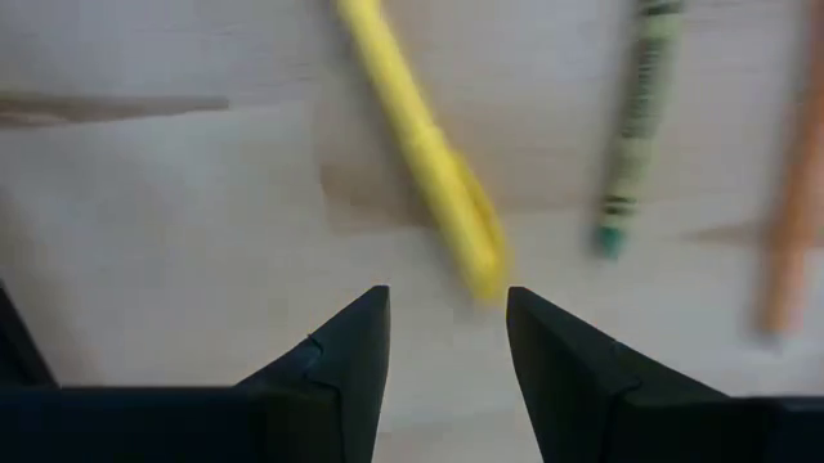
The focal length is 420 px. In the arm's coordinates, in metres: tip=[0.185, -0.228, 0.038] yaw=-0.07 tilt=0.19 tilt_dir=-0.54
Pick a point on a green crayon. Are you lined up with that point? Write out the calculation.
Green crayon: pixel (634, 129)
Spot straight below the gripper: (424, 242)
Error right in the image ≈ 0.071 m
Error up in the image ≈ 0.036 m
Image right, in the arm's axes = (cos(yaw), sin(yaw)) = (cos(-0.07), sin(-0.07)) = (0.998, -0.070)
Image up, in the arm's axes = (-sin(yaw), cos(yaw)) = (0.070, 0.998)
Move = error right × image right + error up × image up = 0.071 × (0.998, -0.070) + 0.036 × (0.070, 0.998) = (0.073, 0.031) m
Goal = tip + move = (0.185, -0.228) + (0.073, 0.031) = (0.258, -0.197) m
Length of the move = √(0.073² + 0.031²) = 0.079 m
Lined up (within 0.02 m)? 0.079 ≥ 0.02, so no
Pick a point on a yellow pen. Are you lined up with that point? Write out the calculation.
Yellow pen: pixel (425, 148)
Spot straight below the gripper: (424, 242)
Error right in the image ≈ -0.001 m
Error up in the image ≈ 0.034 m
Image right, in the arm's axes = (cos(yaw), sin(yaw)) = (cos(-0.07), sin(-0.07)) = (0.998, -0.070)
Image up, in the arm's axes = (-sin(yaw), cos(yaw)) = (0.070, 0.998)
Move = error right × image right + error up × image up = -0.001 × (0.998, -0.070) + 0.034 × (0.070, 0.998) = (0.001, 0.034) m
Goal = tip + move = (0.185, -0.228) + (0.001, 0.034) = (0.186, -0.194) m
Length of the move = √(0.001² + 0.034²) = 0.034 m
Lined up (within 0.02 m)? 0.034 ≥ 0.02, so no
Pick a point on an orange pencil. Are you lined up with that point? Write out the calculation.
Orange pencil: pixel (797, 207)
Spot straight below the gripper: (424, 242)
Error right in the image ≈ 0.144 m
Error up in the image ≈ 0.005 m
Image right, in the arm's axes = (cos(yaw), sin(yaw)) = (cos(-0.07), sin(-0.07)) = (0.998, -0.070)
Image up, in the arm's axes = (-sin(yaw), cos(yaw)) = (0.070, 0.998)
Move = error right × image right + error up × image up = 0.144 × (0.998, -0.070) + 0.005 × (0.070, 0.998) = (0.144, -0.005) m
Goal = tip + move = (0.185, -0.228) + (0.144, -0.005) = (0.329, -0.233) m
Length of the move = √(0.144² + (-0.005)²) = 0.144 m
Lined up (within 0.02 m)? 0.144 ≥ 0.02, so no
